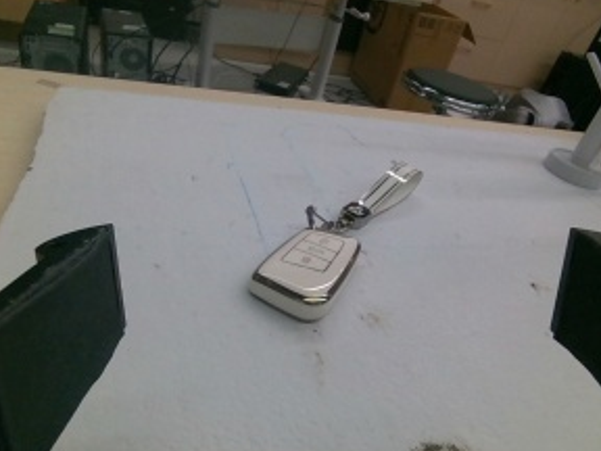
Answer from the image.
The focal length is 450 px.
the key fob at 305,272 camera distance (meters): 0.226
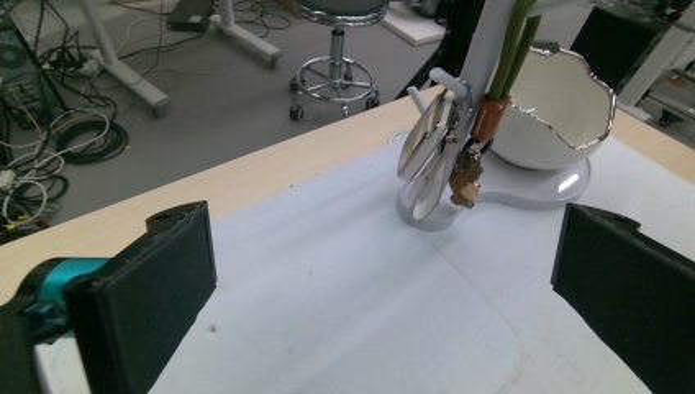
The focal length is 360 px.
the point at 40,160 camera distance (meters): 1.159
